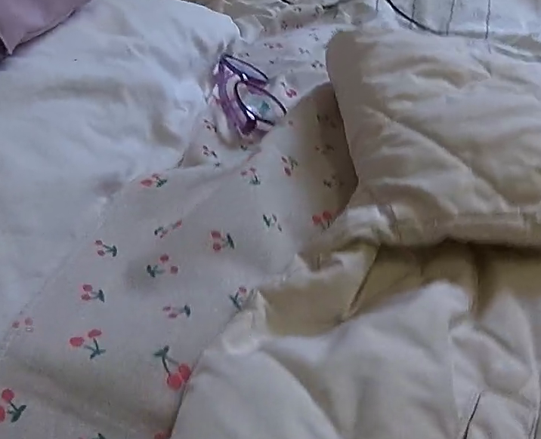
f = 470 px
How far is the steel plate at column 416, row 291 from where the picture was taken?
Not in view.
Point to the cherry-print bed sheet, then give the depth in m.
column 150, row 271, 0.220 m
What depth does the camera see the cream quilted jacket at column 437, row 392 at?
0.167 m.
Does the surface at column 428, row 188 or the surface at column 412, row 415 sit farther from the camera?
The surface at column 428, row 188.
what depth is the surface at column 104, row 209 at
0.250 m.
